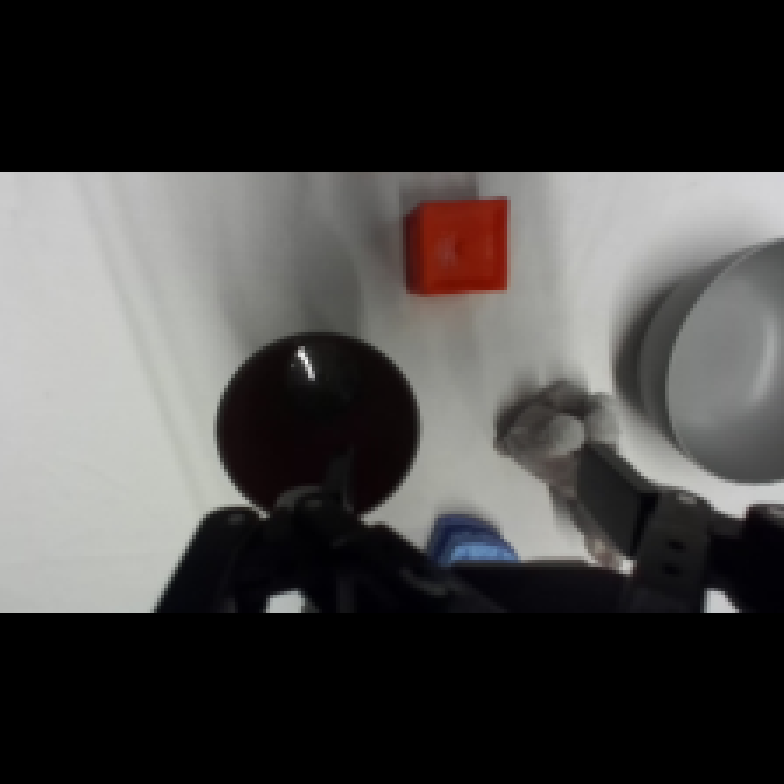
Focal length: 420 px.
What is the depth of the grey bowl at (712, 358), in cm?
31.2
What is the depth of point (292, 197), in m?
0.288
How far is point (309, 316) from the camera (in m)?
0.306
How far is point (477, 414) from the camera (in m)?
0.337
